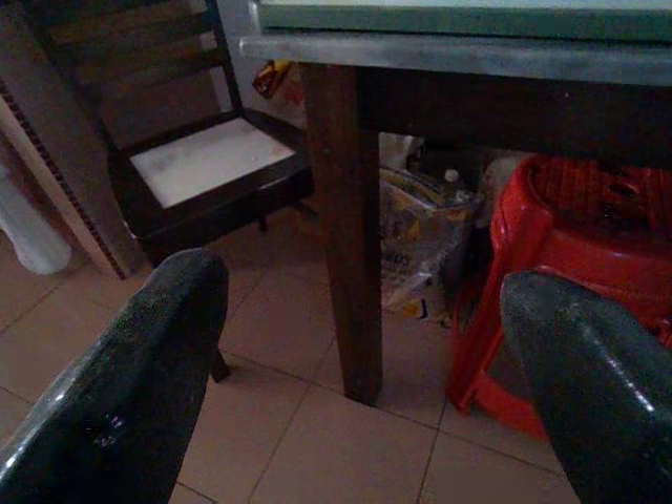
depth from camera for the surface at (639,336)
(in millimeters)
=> 68 millimeters
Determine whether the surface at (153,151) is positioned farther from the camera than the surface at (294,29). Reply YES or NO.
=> YES
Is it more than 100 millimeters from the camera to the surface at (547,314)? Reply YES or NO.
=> NO
